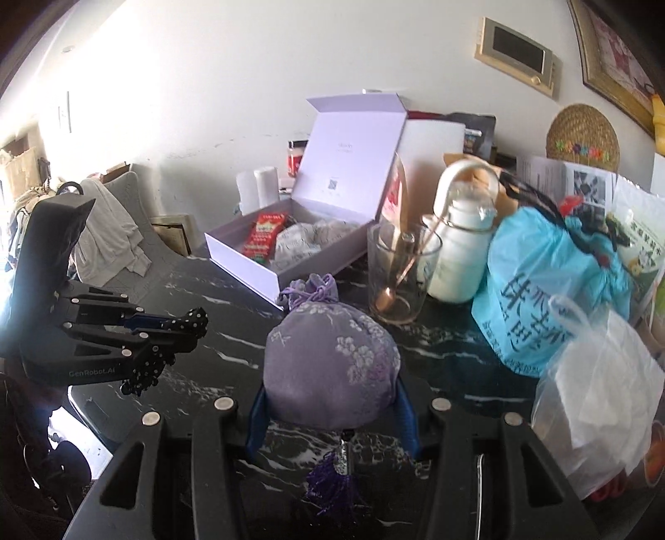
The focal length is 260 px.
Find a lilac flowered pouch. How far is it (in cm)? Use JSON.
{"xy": [331, 368], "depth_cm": 8.7}
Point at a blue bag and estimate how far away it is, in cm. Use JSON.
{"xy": [534, 257], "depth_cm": 19.2}
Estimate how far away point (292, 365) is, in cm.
8.9
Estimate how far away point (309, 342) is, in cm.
9.4
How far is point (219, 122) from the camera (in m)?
0.668
